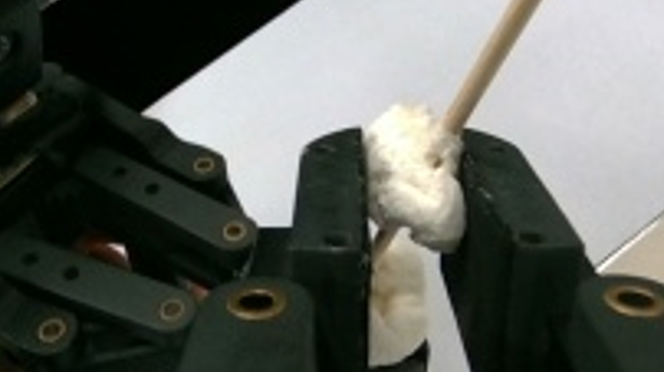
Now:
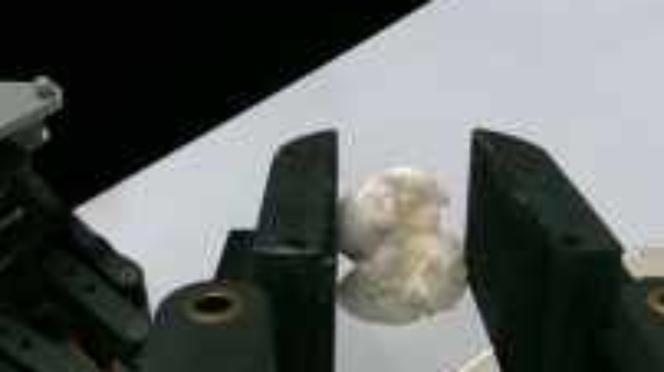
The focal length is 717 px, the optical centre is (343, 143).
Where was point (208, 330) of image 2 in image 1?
on the gripper
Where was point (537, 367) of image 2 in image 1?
on the gripper
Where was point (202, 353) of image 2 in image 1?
on the gripper
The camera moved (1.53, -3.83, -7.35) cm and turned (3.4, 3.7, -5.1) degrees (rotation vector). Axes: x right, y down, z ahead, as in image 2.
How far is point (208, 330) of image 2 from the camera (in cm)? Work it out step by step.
Same point in image 1: it moves with the camera, so can't triangulate
Depth ≈ 6.7 cm
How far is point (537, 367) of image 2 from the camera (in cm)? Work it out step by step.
Same point in image 1: it moves with the camera, so can't triangulate
Depth ≈ 7.7 cm
